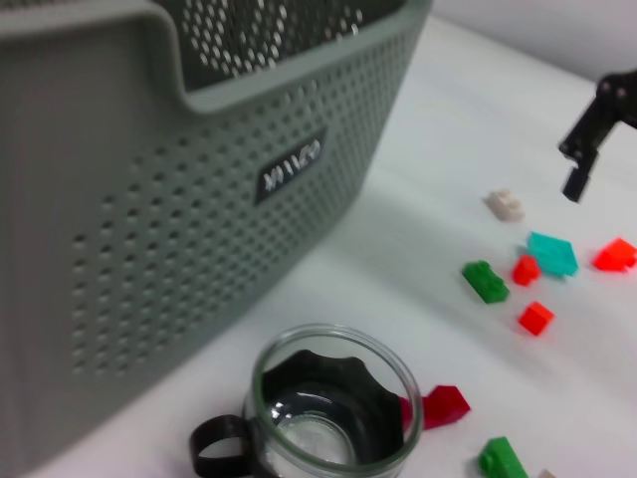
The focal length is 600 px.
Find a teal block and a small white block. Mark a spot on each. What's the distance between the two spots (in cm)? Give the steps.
Teal block: pixel (553, 254), depth ~ 44.2 cm
Small white block: pixel (501, 201), depth ~ 48.9 cm
Gap in the image plane ~ 4.8 cm
Depth gap = 48.9 - 44.2 = 4.7 cm
Total distance = sqrt(gap in the image plane**2 + depth gap**2) = sqrt(4.8**2 + 4.7**2) = 6.7 cm
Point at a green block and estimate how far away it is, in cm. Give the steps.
Position in the image: (479, 274)
Edge pixels: (471, 263), (502, 301)
Size in the image = sqrt((502 - 471)**2 + (301 - 263)**2) = 49 px
Actual size ~ 3.2 cm
Depth = focal length * actual size / size in the image = 600 * 3.2 / 49 = 39.2 cm
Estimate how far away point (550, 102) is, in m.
0.71
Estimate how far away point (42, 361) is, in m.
0.21
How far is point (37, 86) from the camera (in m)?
0.14
